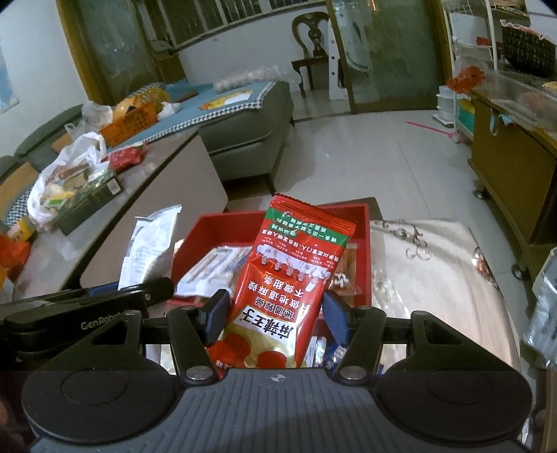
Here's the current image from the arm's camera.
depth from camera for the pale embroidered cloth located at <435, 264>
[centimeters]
32.4 cm
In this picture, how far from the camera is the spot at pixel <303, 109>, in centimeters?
199.2 cm
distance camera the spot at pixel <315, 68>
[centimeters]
235.6 cm
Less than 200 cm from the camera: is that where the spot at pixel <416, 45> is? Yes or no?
yes
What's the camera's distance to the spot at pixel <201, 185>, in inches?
30.1 in
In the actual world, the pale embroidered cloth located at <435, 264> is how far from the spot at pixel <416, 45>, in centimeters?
173.2 cm
